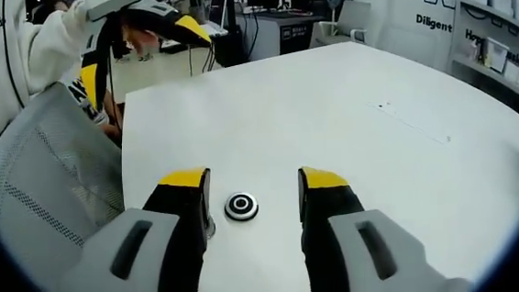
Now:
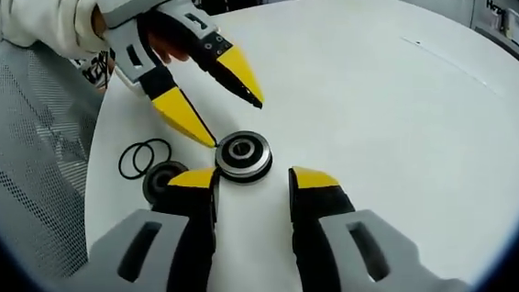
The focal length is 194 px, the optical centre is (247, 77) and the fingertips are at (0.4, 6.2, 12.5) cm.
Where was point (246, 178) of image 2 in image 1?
[242, 219]
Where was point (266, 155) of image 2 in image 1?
[255, 206]
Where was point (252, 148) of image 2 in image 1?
[247, 203]
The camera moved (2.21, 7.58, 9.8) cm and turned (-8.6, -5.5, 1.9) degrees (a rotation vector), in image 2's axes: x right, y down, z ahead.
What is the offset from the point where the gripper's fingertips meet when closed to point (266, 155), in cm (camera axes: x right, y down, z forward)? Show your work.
Match in image 1: (255, 206)
Lens distortion: too large to triangulate
Estimated depth: about 13.1 cm
Right of the camera: about 1.4 cm
Down from the camera: about 5.6 cm
From the fingertips = (right, down, depth) - fingertips = (1.4, 5.6, 13.1) - (0.4, 6.2, 12.5) = (1.0, -0.6, 0.6) cm
Would the fingertips close on that exact spot? maybe
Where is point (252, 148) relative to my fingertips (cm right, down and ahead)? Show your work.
Match in image 1: (247, 203)
Lens distortion: too large to triangulate
Estimated depth: about 13.6 cm
Right of the camera: about 0.4 cm
Down from the camera: about 5.2 cm
From the fingertips = (right, down, depth) - fingertips = (0.4, 5.2, 13.6) - (0.4, 6.2, 12.5) = (0.0, -1.0, 1.1) cm
Would the fingertips close on that exact spot? maybe
